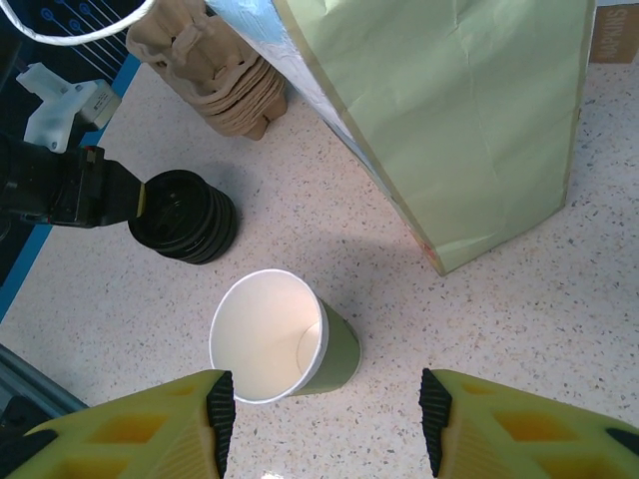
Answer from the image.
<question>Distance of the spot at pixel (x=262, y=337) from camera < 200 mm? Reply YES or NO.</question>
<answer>NO.</answer>
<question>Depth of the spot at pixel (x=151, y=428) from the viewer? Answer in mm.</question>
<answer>71 mm.</answer>
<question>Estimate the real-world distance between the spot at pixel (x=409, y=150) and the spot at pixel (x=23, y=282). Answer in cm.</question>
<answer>67.5 cm.</answer>
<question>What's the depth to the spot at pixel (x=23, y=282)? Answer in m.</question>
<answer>0.611 m.</answer>
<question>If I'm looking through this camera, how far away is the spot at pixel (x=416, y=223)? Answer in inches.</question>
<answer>9.4 in.</answer>
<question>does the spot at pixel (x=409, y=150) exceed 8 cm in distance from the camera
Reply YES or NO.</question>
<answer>YES.</answer>
